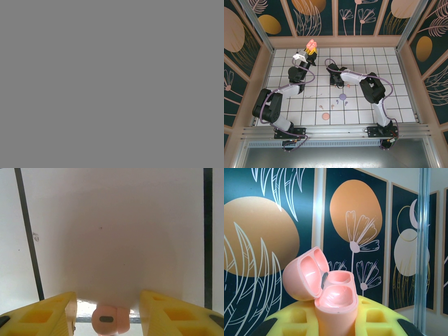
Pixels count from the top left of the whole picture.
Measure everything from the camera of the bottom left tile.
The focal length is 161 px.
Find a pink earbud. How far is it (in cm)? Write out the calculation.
Location: (110, 320)
Endpoints: (91, 320), (129, 320)
Apparent span = 129 - 91 = 38 px
Physical span ≈ 2.1 cm
Depth = focal length * physical span / apparent span = 161 * 2.1 / 38 = 8.9 cm
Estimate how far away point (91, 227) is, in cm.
9.0
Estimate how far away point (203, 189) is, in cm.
7.8
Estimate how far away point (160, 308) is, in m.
0.07
